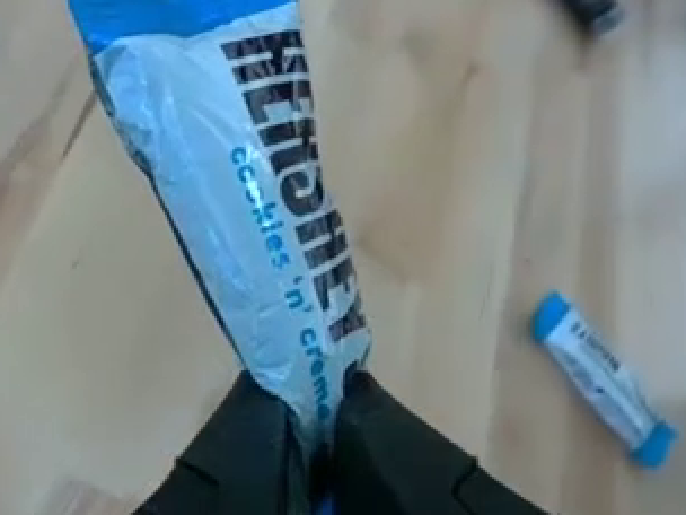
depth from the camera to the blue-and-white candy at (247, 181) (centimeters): 9.1
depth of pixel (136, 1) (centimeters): 9.0
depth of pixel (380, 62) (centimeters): 40.3
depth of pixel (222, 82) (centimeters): 9.1
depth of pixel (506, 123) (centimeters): 43.7
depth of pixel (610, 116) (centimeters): 49.1
